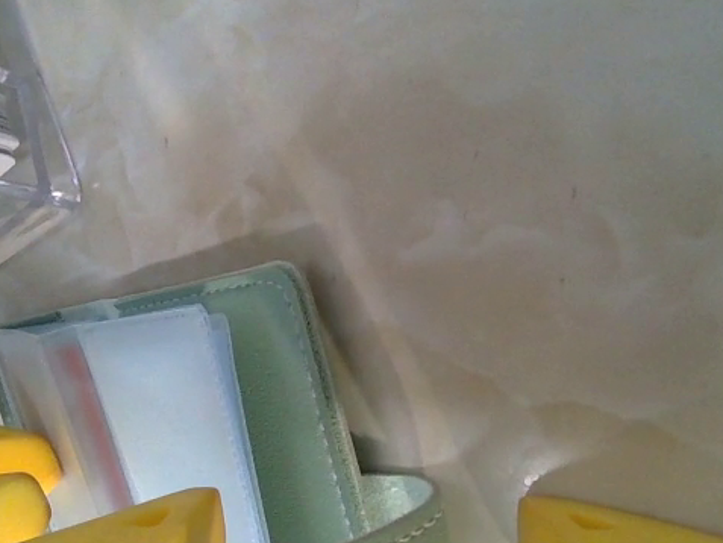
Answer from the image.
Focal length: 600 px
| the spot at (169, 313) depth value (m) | 0.110 |
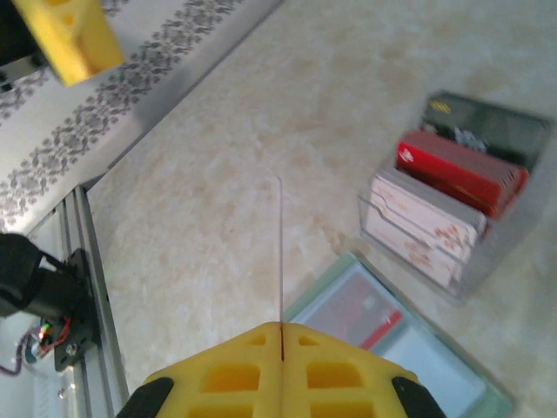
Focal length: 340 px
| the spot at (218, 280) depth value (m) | 0.385 |
